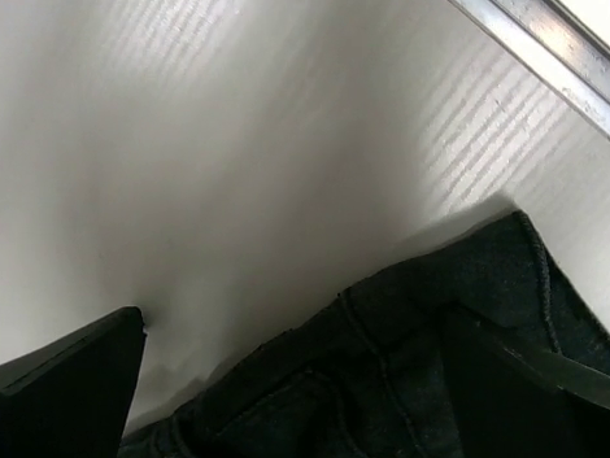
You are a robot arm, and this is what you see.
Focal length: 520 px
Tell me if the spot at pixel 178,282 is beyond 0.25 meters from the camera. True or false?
False.
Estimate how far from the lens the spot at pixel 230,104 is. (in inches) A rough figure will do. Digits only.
5
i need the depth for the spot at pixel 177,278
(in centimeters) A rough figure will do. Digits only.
15
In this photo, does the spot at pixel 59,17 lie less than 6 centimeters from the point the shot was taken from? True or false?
False.
